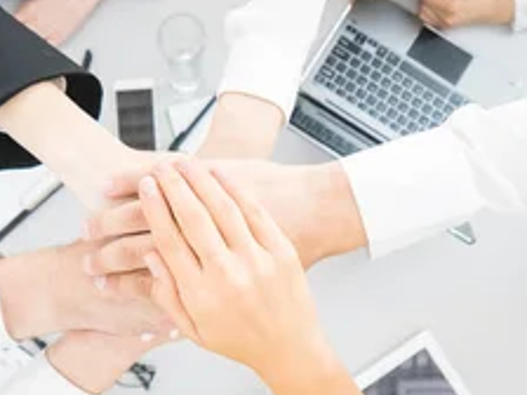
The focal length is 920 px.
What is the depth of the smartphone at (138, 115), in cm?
150.8
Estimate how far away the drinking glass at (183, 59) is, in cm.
151.6
